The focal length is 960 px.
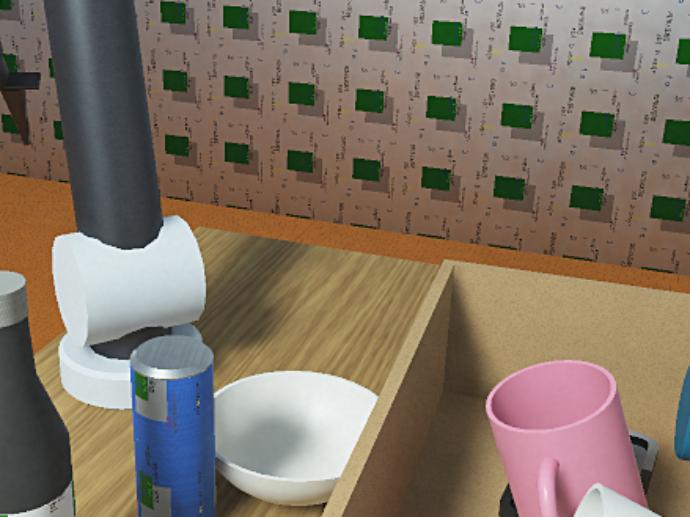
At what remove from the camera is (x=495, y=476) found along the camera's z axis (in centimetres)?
72.2

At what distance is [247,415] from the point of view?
2.441 ft

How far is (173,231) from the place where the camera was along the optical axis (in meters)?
0.786

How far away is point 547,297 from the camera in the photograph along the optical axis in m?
0.772

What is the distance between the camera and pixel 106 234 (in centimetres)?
75.5

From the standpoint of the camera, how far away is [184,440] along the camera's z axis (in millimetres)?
601

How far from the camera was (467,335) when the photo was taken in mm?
803

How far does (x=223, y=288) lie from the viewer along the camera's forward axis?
100.4 cm

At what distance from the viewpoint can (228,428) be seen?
727mm
